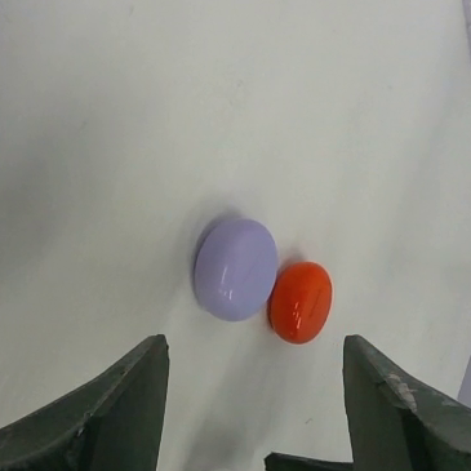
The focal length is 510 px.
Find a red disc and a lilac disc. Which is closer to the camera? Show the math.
Red disc: at (300, 301), depth ≈ 28.0 cm
Lilac disc: at (235, 266), depth ≈ 22.4 cm
Compare the depths: 22.4 < 28.0
Closer to the camera: lilac disc
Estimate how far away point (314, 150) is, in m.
0.295
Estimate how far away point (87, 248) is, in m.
0.181
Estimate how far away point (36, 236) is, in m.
0.164
